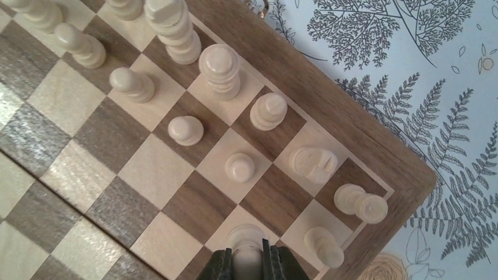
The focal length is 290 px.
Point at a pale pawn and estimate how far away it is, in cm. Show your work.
Pixel: (86, 49)
Endpoints: (60, 24), (101, 65)
Apparent size = sqrt((101 - 60)^2 + (65 - 24)^2) = 58 px
Real size: about 2.6 cm
Depth = focal length * real size / apparent size = 290 * 2.6 / 58 = 13.0 cm
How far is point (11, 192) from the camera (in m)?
0.15
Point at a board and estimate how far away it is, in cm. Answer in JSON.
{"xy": [120, 203], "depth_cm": 15.6}
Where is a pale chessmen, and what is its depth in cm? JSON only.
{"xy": [130, 81], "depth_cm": 12.7}
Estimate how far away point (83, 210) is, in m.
0.16
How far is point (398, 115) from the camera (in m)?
0.18
